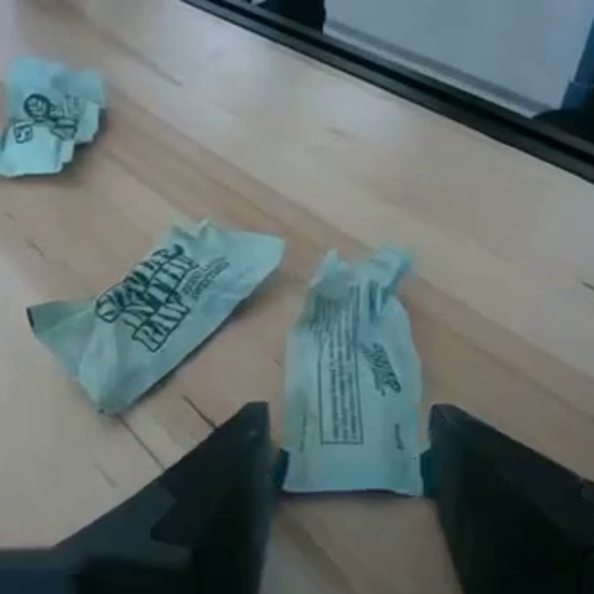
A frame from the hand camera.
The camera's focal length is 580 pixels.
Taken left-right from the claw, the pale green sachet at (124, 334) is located 47 millimeters left.
